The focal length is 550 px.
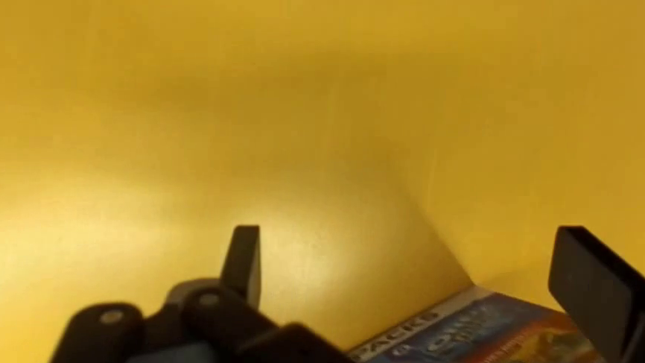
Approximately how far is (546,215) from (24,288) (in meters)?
0.472

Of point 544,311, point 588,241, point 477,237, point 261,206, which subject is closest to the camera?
point 588,241

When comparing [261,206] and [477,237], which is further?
[477,237]

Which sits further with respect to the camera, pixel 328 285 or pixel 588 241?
pixel 328 285

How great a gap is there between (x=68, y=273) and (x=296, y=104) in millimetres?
238

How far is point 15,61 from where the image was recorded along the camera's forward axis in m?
0.435

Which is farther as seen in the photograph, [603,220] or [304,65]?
[603,220]

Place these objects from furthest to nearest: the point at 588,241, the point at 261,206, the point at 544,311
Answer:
the point at 261,206, the point at 544,311, the point at 588,241

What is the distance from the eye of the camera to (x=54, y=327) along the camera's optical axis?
443 millimetres

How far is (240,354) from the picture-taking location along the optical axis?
95mm

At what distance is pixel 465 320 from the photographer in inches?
17.49

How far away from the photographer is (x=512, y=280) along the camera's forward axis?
53.0cm

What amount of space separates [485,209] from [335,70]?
0.194 meters

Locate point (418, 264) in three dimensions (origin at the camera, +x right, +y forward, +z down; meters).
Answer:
(0.088, 0.509, 0.077)

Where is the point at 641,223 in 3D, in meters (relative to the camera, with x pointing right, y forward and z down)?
(0.320, 0.561, 0.042)

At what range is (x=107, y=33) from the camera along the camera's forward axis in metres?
0.450

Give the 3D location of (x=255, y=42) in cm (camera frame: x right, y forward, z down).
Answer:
(-5.9, 47.6, -12.2)

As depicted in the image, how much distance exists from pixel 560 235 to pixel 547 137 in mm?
413

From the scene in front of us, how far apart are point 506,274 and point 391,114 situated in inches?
7.46

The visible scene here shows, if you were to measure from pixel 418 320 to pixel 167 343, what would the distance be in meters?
0.396

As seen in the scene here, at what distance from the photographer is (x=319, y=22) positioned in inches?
19.20

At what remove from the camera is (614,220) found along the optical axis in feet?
1.818

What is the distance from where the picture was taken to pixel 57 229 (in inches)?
17.43
